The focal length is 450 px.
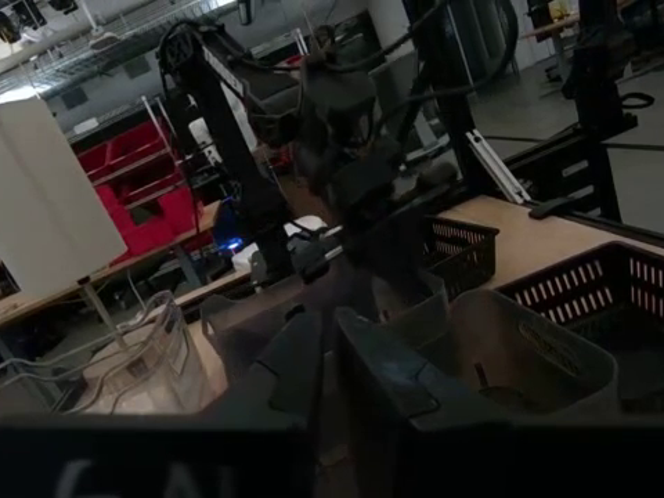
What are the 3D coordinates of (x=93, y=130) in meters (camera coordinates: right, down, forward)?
(-2.412, -1.197, 4.327)

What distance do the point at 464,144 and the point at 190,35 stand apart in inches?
19.09

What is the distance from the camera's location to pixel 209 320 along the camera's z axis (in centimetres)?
44.8

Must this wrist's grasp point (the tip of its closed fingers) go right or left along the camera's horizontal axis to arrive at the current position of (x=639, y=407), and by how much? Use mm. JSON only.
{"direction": "right", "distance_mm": 170}

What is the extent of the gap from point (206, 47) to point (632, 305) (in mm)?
533

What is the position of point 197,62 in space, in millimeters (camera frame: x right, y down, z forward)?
(-186, -256, 603)

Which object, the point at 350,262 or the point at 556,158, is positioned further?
the point at 556,158

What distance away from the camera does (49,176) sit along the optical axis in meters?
0.609

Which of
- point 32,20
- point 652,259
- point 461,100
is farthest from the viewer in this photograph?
point 32,20

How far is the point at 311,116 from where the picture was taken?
418 mm

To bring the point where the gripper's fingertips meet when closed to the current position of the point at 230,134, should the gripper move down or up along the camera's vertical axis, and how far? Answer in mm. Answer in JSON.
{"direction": "up", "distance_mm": 190}

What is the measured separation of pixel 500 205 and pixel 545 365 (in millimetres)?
444

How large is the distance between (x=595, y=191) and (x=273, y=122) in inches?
25.90

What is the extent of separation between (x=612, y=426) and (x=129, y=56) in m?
5.266

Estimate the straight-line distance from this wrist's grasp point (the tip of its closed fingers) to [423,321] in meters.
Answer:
0.278

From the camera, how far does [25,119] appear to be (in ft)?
1.974

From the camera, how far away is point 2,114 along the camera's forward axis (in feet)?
1.885

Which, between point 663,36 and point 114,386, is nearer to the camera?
point 114,386

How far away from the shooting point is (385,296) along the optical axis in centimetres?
44.2

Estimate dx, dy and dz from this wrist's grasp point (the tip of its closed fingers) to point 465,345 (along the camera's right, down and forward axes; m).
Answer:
(0.113, 0.063, 0.285)

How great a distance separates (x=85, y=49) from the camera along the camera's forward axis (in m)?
4.125

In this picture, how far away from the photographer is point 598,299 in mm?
398

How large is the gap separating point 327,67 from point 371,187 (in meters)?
0.120

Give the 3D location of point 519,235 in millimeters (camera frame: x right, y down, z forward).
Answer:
(241, -17, 602)

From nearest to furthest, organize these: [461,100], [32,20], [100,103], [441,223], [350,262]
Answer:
[350,262] < [441,223] < [461,100] < [32,20] < [100,103]

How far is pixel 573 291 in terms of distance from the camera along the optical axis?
0.395 m

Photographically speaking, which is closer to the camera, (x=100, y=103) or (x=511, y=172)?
(x=511, y=172)
